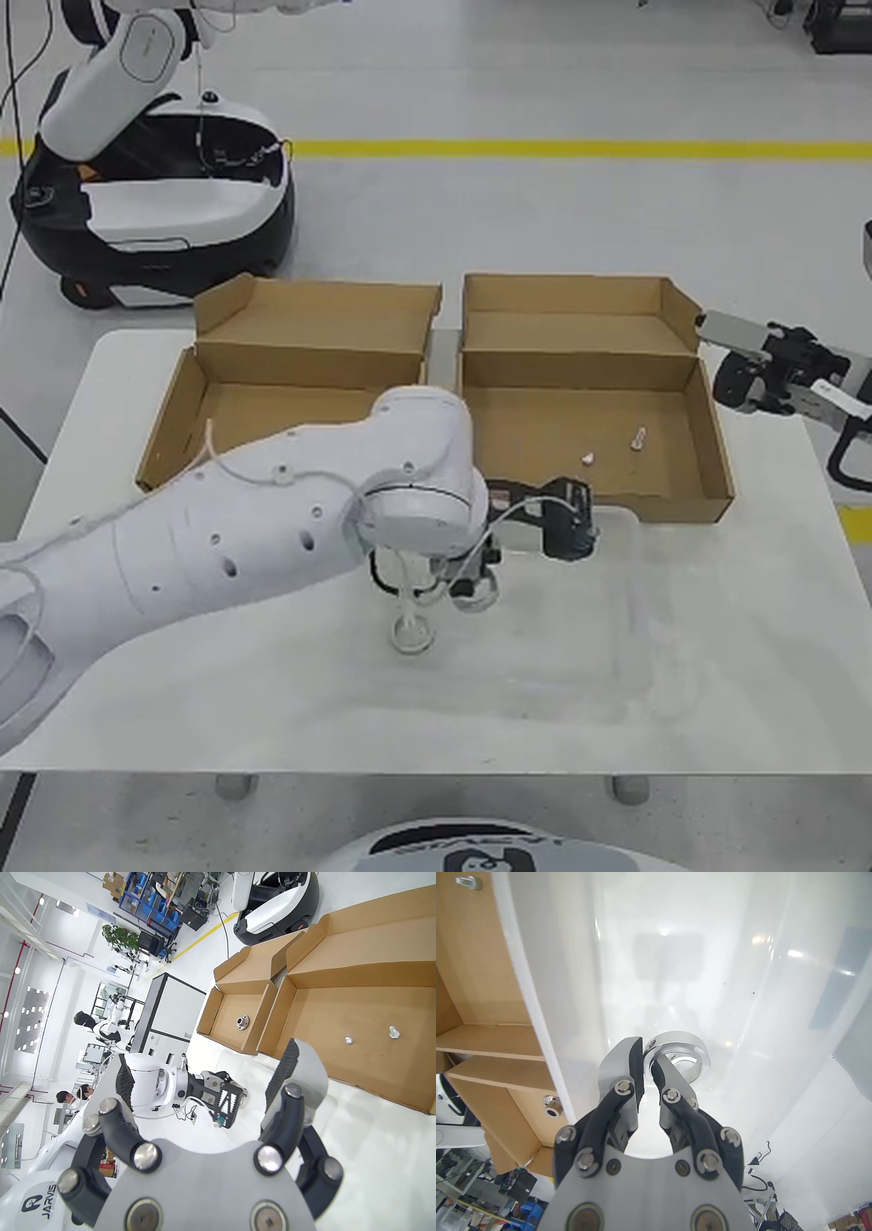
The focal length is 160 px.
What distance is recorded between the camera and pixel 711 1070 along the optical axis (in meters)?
0.22

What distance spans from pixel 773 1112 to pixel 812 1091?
132.4 cm

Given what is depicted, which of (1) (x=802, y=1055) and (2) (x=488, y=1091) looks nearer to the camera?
(1) (x=802, y=1055)

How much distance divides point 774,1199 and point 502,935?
135.68 inches

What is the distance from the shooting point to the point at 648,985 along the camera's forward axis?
17.7 centimetres

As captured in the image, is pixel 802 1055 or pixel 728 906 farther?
pixel 802 1055

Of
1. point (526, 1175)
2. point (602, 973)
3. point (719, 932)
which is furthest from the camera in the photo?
point (526, 1175)

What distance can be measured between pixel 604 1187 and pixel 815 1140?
2239 mm

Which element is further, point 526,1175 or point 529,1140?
point 526,1175

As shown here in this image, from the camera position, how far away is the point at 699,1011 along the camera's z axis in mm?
185

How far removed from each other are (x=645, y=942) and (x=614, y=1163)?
17.9 cm

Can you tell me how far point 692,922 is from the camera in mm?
143

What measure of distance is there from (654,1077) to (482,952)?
0.828ft

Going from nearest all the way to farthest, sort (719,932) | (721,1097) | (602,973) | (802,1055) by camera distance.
(719,932)
(602,973)
(802,1055)
(721,1097)

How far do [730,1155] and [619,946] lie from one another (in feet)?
0.62

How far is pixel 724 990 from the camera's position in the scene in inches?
6.69

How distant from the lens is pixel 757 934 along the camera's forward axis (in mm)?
140

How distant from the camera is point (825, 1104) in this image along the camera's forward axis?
3.796 ft

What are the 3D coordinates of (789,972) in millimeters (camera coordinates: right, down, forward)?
(140, -81, 152)

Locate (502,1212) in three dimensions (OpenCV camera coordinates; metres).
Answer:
(-2.372, 2.575, 2.282)

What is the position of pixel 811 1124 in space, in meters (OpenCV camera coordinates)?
(1.405, 0.613, 1.295)

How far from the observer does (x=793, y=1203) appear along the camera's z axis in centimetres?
211.7

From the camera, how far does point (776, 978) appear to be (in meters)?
0.16
